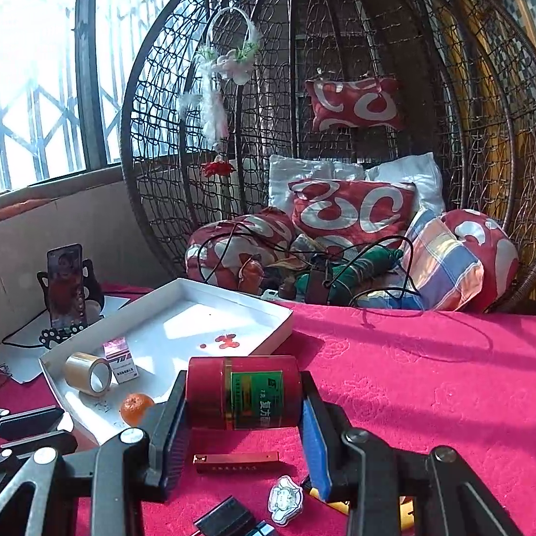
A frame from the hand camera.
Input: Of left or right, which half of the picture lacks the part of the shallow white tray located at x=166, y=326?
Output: right
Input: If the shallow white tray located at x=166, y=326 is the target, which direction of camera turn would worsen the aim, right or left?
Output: right
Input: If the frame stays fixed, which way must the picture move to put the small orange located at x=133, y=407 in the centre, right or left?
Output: right
